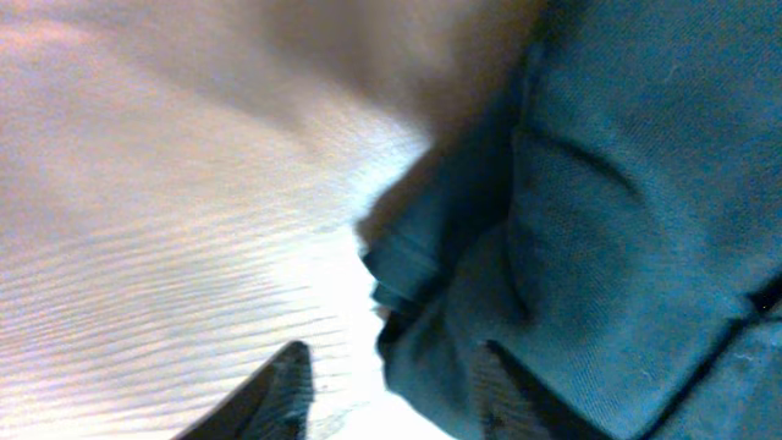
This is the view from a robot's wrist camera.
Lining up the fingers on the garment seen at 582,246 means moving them 5.8 centimeters right and 1.2 centimeters up.
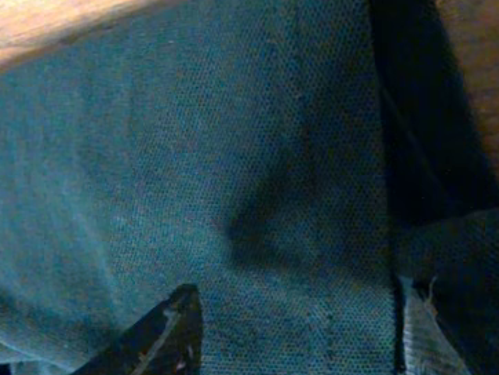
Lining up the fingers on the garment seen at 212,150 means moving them 2.0 centimeters left and 3.2 centimeters up.
